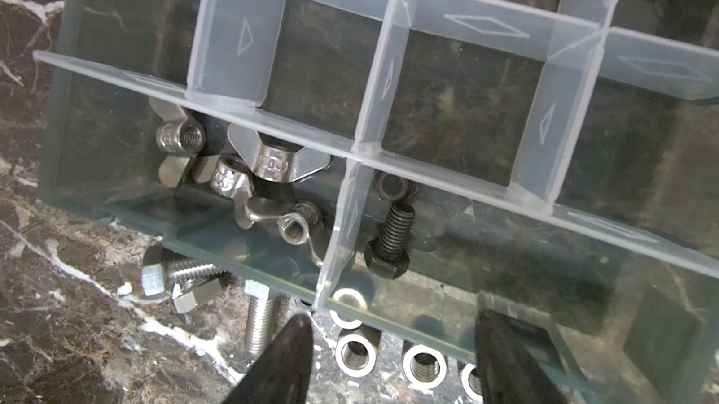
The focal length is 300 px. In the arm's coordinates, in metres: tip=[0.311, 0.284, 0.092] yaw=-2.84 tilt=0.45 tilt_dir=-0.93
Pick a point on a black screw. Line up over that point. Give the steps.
Black screw: pixel (391, 234)
Going straight down, the gripper lands at: (413, 244)
Offset right in the image ~ -0.009 m
Offset up in the image ~ 0.010 m
Image right, in the arm's axes = (cos(yaw), sin(yaw)) = (cos(-2.84), sin(-2.84)) = (-0.955, -0.297)
Image up, in the arm's axes = (-sin(yaw), cos(yaw)) = (0.297, -0.955)
Move = offset right * image right + offset up * image up = -0.009 * (-0.955, -0.297) + 0.010 * (0.297, -0.955) = (0.012, -0.007) m
Target = tip + move = (0.311, 0.284) + (0.012, -0.007) = (0.323, 0.277) m
Distance to move = sqrt(0.012**2 + (-0.007)**2) = 0.014 m
Lined up before moving (within 0.02 m)? 0.014 < 0.02, so yes
